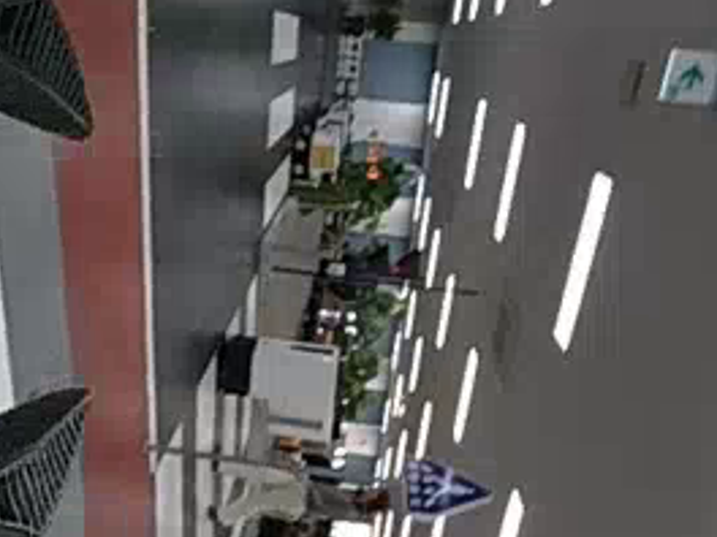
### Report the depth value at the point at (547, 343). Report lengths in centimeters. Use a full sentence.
The estimated depth of the point at (547, 343) from the camera is 481.5 centimeters.

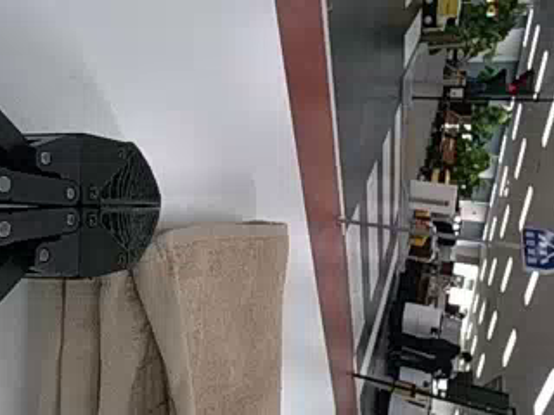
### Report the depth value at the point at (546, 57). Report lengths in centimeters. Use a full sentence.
The estimated depth of the point at (546, 57) from the camera is 853.5 centimeters.

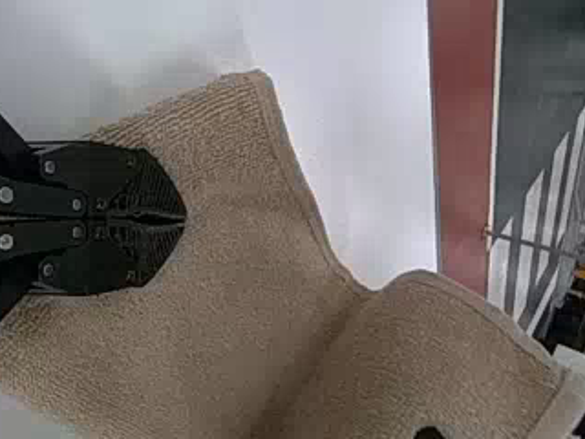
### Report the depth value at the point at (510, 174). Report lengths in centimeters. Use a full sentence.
The estimated depth of the point at (510, 174) from the camera is 285.8 centimeters.

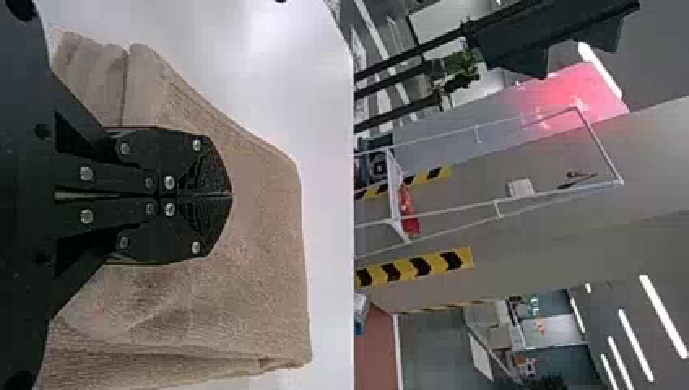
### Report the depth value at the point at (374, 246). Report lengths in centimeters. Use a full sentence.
The estimated depth of the point at (374, 246) from the camera is 232.8 centimeters.

